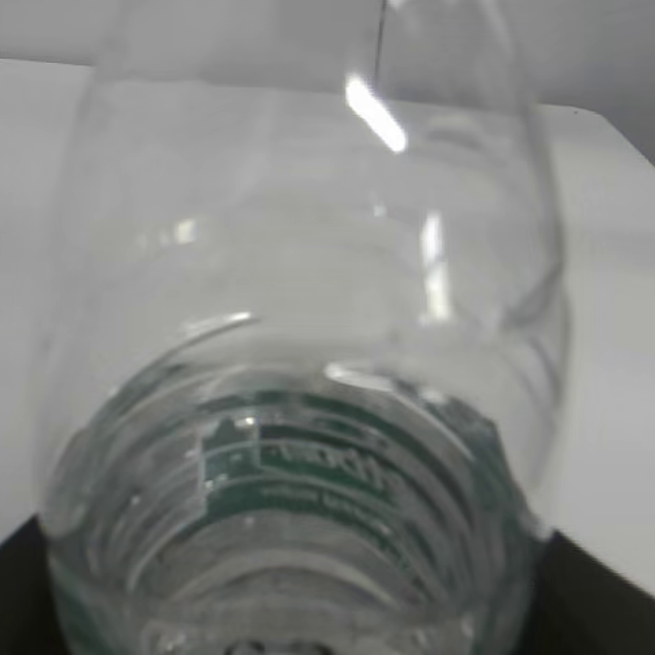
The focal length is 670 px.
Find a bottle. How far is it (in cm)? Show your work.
Pixel: (375, 348)
Edge pixels: (42, 327), (565, 327)
Size in pixels = 565 − 42 = 523 px
Physical size ≈ 23.2 cm
Depth = focal length × physical size / size in pixels = 670 × 23.2 / 523 = 29.7 cm
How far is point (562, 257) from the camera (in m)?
0.368
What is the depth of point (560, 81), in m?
0.639
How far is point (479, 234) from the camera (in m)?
0.385
